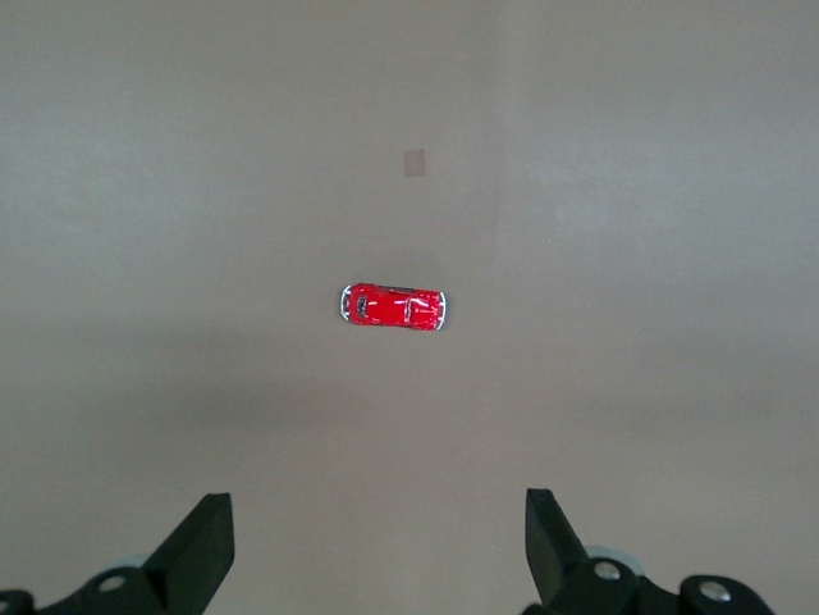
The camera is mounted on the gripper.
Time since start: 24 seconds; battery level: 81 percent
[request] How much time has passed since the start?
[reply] 24 seconds
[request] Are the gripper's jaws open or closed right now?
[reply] They are open.
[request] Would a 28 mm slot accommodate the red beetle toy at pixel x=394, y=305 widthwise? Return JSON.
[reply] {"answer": false}
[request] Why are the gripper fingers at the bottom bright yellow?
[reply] The gripper fingers aren't yellow; they are black.
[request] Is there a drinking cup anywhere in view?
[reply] No, there isn't.
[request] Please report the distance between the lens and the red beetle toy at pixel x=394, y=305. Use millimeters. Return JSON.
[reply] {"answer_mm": 542}
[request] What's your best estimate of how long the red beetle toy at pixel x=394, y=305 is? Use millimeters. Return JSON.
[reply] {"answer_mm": 118}
